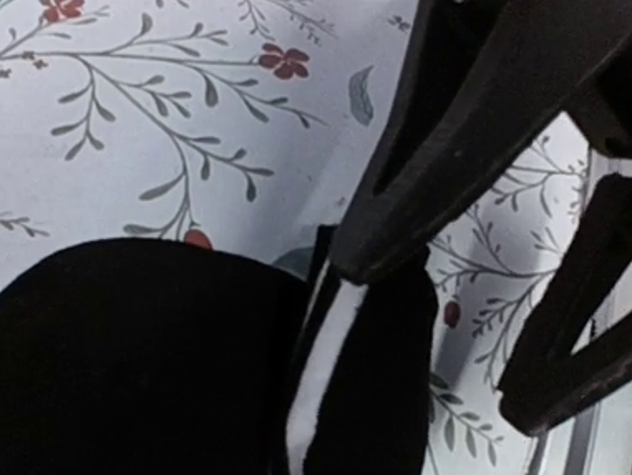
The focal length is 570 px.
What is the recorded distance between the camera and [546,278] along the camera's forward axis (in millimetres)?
175

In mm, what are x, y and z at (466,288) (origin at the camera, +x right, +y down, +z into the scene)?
(43, 14, 158)

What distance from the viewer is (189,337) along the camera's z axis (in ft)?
0.374

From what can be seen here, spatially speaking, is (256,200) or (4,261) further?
(256,200)

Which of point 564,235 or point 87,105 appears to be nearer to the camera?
point 87,105

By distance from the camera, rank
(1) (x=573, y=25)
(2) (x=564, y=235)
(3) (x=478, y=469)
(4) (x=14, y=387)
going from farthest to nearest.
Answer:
(2) (x=564, y=235) > (3) (x=478, y=469) > (4) (x=14, y=387) > (1) (x=573, y=25)

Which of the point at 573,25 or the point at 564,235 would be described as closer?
the point at 573,25

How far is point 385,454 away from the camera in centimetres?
10.9

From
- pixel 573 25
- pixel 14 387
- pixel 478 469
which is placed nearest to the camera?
pixel 573 25

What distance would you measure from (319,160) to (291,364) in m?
0.066

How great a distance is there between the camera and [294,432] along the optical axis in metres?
0.101

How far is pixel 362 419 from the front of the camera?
11.0 cm

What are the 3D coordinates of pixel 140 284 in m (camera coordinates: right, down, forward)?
(-0.037, 0.010, 0.116)

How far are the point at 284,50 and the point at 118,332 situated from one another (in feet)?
0.366

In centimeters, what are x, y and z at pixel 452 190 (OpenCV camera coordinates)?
(2.0, -0.7, 8.3)

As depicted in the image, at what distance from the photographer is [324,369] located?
0.345ft

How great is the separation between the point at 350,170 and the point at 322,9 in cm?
7.8

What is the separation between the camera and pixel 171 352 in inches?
4.35

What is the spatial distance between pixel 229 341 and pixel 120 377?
2.5 centimetres

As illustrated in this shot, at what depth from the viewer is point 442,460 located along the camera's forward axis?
0.126 meters

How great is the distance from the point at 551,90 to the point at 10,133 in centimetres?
11.9

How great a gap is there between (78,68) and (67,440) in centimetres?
9.8

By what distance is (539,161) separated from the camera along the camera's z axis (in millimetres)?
210
